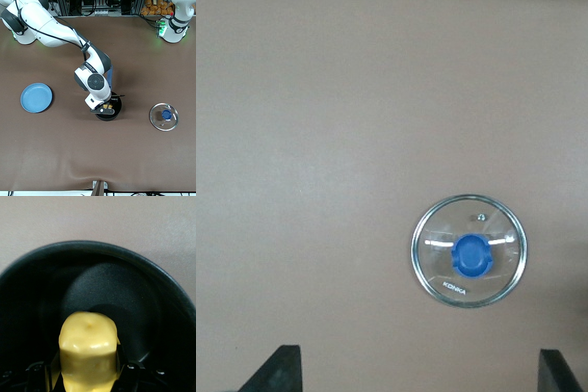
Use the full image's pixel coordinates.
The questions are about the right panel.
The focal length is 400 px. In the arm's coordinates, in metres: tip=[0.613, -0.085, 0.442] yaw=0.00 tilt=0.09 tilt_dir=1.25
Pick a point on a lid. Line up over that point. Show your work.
Lid: at (468, 249)
Going straight down, the gripper lands at: (431, 261)
Gap right in the picture ≈ 0.053 m
Gap up in the picture ≈ 0.019 m
Picture right, in the arm's axes = (cos(yaw), sin(yaw)) = (cos(0.00), sin(0.00)) = (1.000, 0.000)
Picture up, in the arm's axes = (-sin(yaw), cos(yaw)) = (0.000, 1.000)
Move = gap right × picture right + gap up × picture up = 0.053 × (1.000, 0.000) + 0.019 × (0.000, 1.000) = (0.053, 0.019) m
Target = tip + move = (0.613, -0.085) + (0.053, 0.019) = (0.666, -0.066) m
Length of the move = √(0.053² + 0.019²) = 0.056 m
Lined up before the move (within 0.02 m)? 0.056 ≥ 0.02, so no
